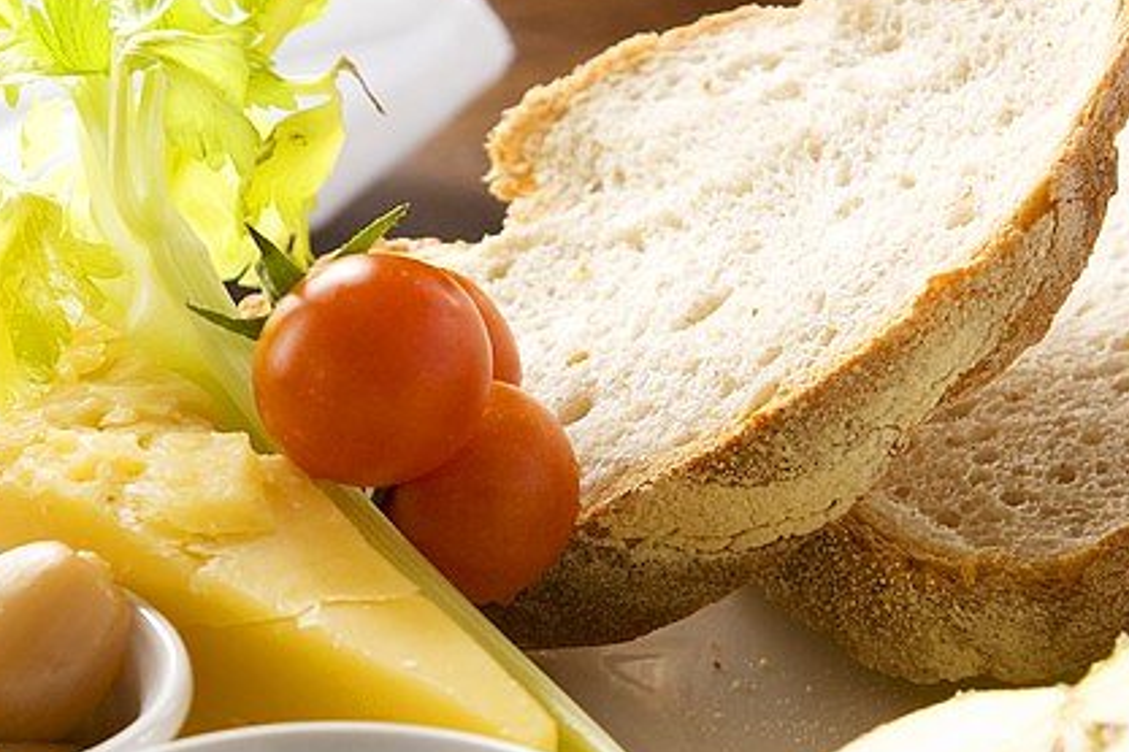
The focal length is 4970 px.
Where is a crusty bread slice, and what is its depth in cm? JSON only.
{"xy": [791, 250], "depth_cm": 64.4}
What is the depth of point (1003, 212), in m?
0.613
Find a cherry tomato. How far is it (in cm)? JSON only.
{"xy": [372, 369], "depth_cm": 57.3}
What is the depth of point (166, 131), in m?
0.595
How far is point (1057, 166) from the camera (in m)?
0.614
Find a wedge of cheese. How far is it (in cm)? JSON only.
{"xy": [98, 496], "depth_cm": 57.3}
